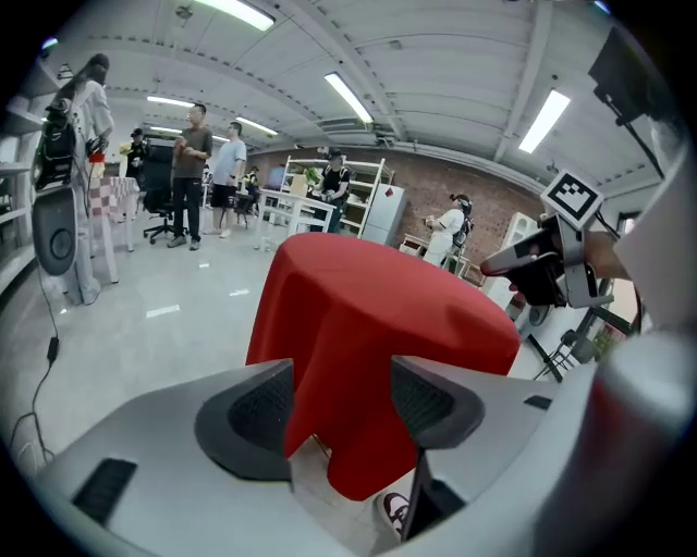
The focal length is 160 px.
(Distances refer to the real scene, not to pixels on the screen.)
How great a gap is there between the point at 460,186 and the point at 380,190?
1.602 m

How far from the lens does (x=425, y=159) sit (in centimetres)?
273.8

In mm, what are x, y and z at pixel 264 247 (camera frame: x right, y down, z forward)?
(-1021, -460, 1970)

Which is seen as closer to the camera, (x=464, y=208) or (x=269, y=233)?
(x=464, y=208)

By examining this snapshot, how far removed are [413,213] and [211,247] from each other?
11.714 feet

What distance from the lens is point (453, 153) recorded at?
84.53 inches

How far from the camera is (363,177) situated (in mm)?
3481

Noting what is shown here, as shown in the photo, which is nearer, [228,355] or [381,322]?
[381,322]

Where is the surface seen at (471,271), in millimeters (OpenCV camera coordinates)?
(2481, -227, 2715)

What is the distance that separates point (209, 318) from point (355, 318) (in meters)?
1.054

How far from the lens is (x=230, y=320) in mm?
863

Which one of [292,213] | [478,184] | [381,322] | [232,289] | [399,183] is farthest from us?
[399,183]

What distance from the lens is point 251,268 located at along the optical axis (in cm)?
151.7

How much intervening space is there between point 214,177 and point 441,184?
12.959 ft

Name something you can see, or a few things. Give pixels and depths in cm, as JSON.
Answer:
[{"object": "tablecloth", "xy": [369, 316], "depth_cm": 15.4}]

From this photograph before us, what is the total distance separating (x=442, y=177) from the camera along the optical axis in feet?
8.741

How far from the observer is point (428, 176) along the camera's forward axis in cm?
280.4

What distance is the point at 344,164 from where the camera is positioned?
3158mm
